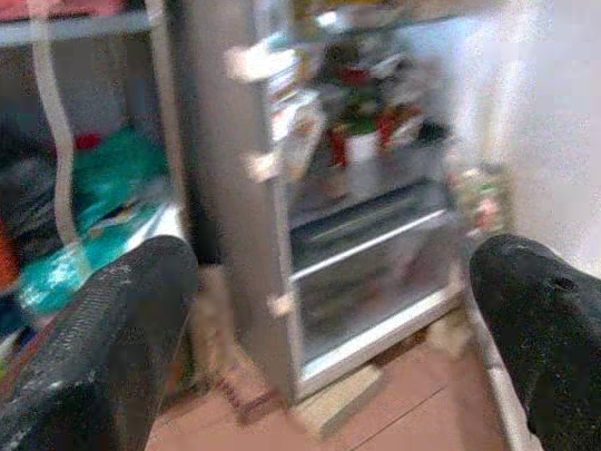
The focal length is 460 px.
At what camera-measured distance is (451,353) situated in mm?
1059

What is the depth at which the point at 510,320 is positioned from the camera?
84mm

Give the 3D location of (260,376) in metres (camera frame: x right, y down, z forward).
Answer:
(-0.087, 0.332, 0.979)

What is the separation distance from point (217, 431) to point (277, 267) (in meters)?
0.441

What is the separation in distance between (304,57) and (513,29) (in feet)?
1.241

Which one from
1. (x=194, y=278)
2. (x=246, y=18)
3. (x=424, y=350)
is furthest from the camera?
(x=424, y=350)

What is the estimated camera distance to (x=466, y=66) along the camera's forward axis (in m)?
0.895

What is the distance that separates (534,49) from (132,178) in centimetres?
73.2

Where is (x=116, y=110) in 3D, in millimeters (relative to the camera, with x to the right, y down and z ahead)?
(-399, -247, 988)

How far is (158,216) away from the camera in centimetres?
78.5

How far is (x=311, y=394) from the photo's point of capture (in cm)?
92.7

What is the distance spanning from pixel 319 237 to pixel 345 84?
32.9 cm

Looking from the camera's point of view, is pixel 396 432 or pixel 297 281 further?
pixel 396 432

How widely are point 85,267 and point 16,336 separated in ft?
0.620

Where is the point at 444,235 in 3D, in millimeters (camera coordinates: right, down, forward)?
(313, 23, 975)

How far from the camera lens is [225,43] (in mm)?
583

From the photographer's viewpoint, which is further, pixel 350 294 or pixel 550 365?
pixel 350 294

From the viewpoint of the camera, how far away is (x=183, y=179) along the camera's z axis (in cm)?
77.4

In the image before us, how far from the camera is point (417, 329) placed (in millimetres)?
1046

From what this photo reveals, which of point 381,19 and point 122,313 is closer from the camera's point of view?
point 122,313

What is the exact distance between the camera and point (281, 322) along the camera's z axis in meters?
0.788

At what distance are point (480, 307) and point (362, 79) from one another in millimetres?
947

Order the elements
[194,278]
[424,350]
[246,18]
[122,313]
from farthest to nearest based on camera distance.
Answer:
[424,350]
[246,18]
[194,278]
[122,313]
